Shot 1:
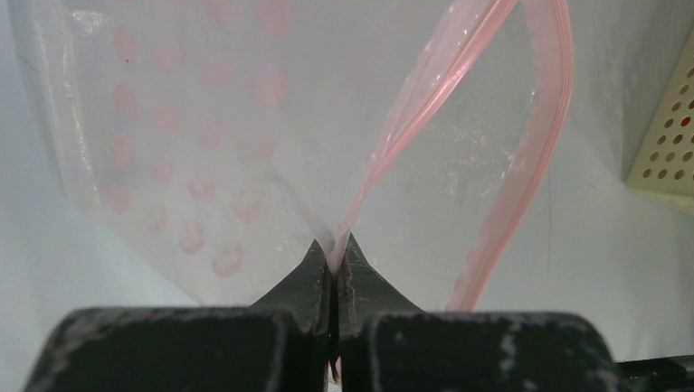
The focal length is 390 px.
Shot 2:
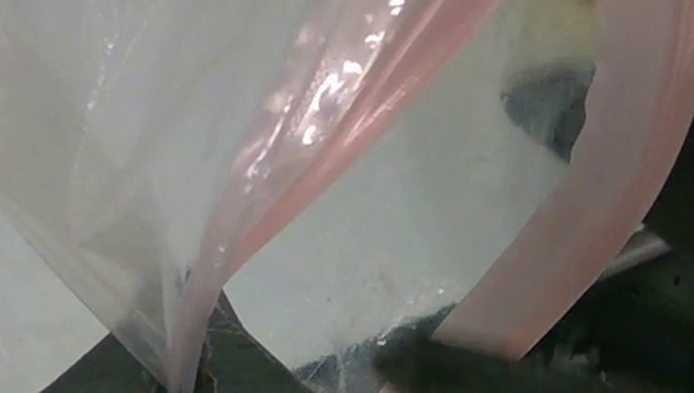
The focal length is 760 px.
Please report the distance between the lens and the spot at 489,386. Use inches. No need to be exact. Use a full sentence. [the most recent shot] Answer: From where the picture was taken, the spot at 489,386 is about 5 inches away.
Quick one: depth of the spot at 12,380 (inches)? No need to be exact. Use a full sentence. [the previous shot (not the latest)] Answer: The spot at 12,380 appears at a camera distance of 13 inches.
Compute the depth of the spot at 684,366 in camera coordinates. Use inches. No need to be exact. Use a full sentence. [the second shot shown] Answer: The range from the camera to the spot at 684,366 is 18 inches.
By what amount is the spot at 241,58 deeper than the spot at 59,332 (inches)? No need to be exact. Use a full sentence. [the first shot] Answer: From the camera, the spot at 241,58 is more distant than the spot at 59,332 by 11 inches.
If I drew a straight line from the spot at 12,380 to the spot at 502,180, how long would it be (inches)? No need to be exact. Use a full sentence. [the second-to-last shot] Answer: The distance from the spot at 12,380 to the spot at 502,180 is 19 inches.
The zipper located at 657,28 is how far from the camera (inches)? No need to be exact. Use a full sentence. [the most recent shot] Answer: Relative to the camera, the zipper located at 657,28 sits at a depth of 8 inches.
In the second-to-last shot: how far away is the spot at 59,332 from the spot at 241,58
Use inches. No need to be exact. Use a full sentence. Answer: The distance of the spot at 241,58 from the spot at 59,332 is about 13 inches.
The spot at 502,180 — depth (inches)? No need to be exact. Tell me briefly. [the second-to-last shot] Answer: The spot at 502,180 sits 14 inches from the camera.
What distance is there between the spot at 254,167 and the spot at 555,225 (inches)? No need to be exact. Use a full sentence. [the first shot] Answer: The direct distance between the spot at 254,167 and the spot at 555,225 works out to 11 inches.
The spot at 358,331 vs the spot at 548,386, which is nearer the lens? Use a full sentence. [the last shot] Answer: Between the spot at 358,331 and the spot at 548,386, the one more in the foreground is the spot at 548,386.
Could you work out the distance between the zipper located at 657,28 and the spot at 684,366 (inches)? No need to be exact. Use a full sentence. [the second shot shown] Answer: The distance of the zipper located at 657,28 from the spot at 684,366 is about 12 inches.
